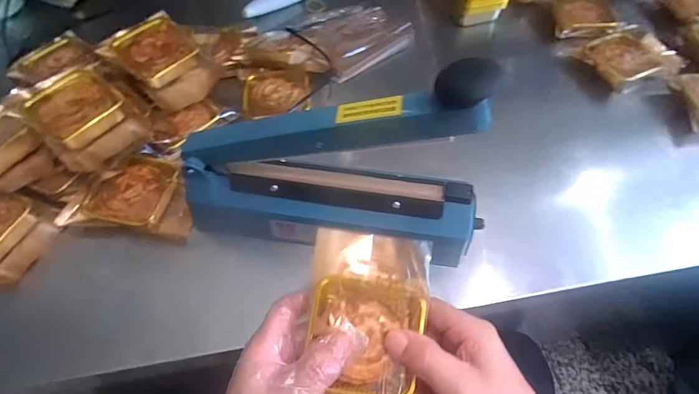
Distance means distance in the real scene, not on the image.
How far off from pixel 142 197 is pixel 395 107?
12.38 inches

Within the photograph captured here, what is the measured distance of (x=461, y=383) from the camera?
26.6 centimetres

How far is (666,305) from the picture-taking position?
38.00 inches

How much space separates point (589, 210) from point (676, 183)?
0.682 ft

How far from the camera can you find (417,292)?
0.298 m

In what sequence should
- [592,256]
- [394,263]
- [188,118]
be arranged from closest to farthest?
[394,263]
[188,118]
[592,256]

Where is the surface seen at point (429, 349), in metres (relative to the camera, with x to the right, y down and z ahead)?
(0.059, 0.112, 0.278)

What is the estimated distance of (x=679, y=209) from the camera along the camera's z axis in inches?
34.26

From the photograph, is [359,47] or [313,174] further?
[359,47]

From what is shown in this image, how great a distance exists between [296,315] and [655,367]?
114.6 cm

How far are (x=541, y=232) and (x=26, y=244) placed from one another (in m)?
1.151

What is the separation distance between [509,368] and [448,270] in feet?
3.070

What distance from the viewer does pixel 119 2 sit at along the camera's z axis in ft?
2.329

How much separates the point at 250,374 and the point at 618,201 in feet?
3.326

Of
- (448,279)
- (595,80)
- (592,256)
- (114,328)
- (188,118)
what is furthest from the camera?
(448,279)

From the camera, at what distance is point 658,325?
3.234 feet

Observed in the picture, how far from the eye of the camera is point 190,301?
39.5 cm

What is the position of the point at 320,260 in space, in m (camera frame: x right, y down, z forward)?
(-0.024, 0.053, 0.313)

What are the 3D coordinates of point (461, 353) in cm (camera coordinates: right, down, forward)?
(8.6, 11.9, 28.7)

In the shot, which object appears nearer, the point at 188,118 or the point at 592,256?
the point at 188,118

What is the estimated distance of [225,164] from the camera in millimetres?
365

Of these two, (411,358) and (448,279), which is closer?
(411,358)

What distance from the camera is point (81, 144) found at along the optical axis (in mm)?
419
